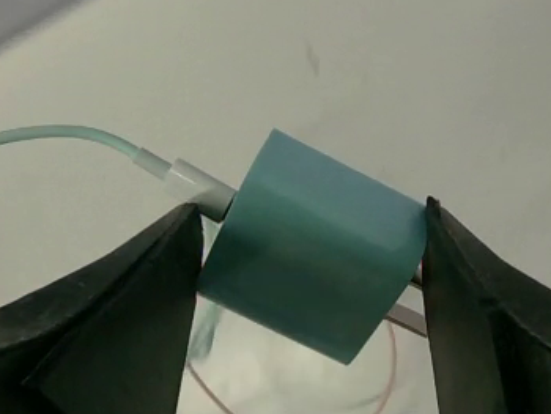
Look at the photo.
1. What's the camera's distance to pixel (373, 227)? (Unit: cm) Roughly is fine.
Its depth is about 14 centimetres.
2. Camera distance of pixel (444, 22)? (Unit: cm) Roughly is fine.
I'd estimate 44 centimetres.
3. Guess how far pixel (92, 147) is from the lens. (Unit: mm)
Maybe 545 millimetres.
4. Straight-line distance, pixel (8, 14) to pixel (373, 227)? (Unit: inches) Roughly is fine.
Approximately 21 inches.
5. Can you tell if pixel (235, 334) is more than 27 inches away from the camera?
no
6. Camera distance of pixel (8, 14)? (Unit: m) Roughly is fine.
Approximately 0.57 metres.
